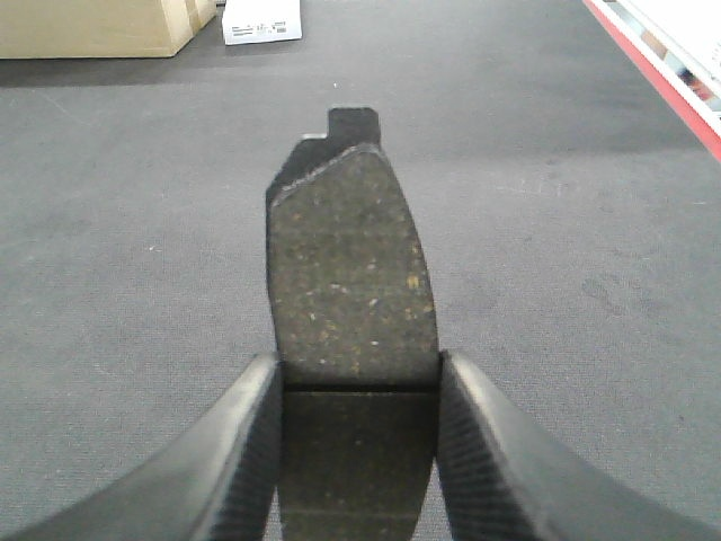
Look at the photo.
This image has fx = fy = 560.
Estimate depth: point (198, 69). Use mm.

approximately 928 mm

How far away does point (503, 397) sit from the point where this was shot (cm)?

approximately 10.1 cm

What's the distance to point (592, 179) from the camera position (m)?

approximately 0.613 m

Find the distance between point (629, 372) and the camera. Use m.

approximately 0.415 m

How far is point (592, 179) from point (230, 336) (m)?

approximately 0.419 m

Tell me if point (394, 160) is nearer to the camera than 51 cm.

no

